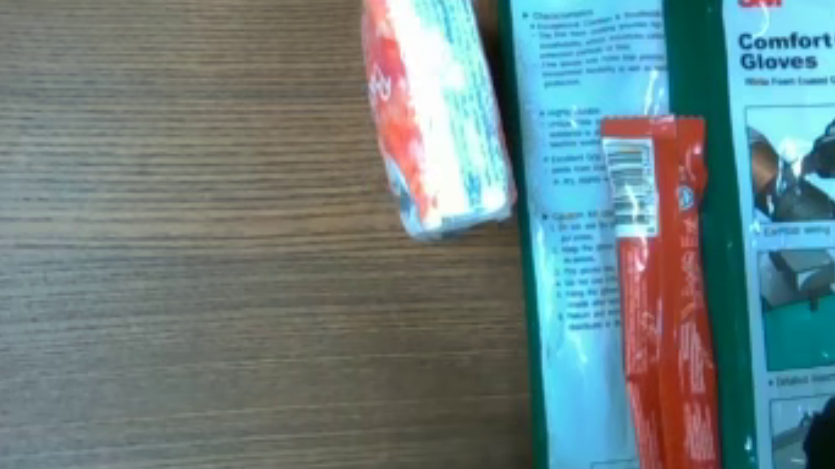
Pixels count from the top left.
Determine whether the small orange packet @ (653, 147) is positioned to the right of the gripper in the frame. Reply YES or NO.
YES
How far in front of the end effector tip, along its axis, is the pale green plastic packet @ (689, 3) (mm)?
About 190mm
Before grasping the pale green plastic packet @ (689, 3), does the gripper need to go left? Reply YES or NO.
NO
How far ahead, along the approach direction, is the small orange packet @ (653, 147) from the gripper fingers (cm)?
About 15.9cm
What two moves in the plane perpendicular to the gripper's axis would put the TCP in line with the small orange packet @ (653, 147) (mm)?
Right 80mm and down 34mm
